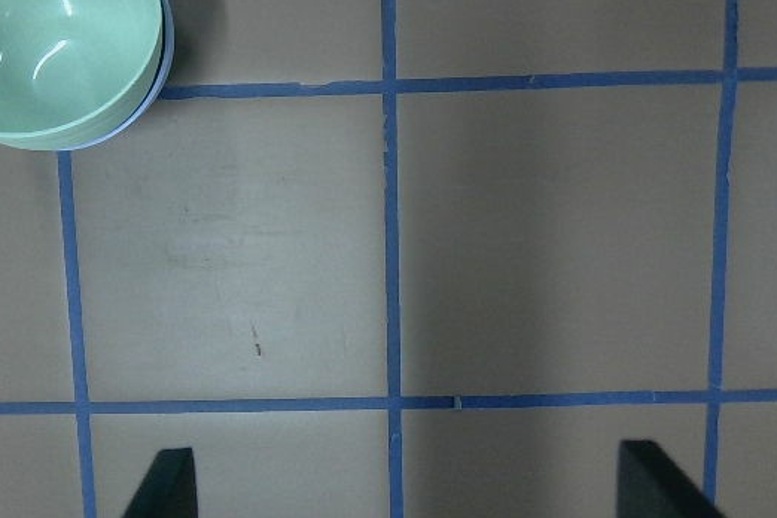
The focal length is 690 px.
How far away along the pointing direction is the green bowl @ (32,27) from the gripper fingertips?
0.335 meters.

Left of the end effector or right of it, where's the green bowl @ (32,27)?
Left.

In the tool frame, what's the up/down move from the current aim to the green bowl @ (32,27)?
Up 0.149 meters.

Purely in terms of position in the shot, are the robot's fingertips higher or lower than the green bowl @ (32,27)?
Lower.

